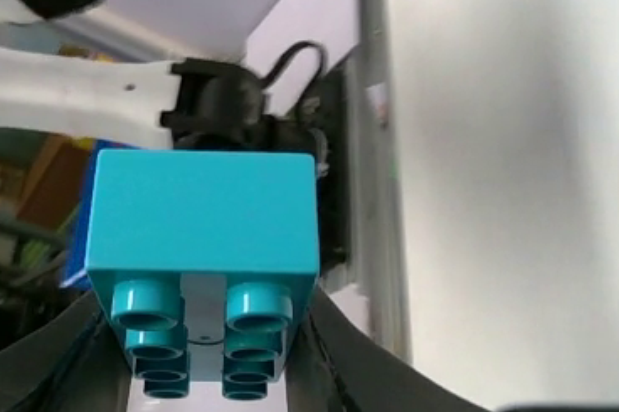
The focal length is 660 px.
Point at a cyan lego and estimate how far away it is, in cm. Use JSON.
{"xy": [201, 237], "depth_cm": 9.4}
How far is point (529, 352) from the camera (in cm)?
34.6
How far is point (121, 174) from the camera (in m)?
0.097
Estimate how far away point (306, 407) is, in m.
0.107
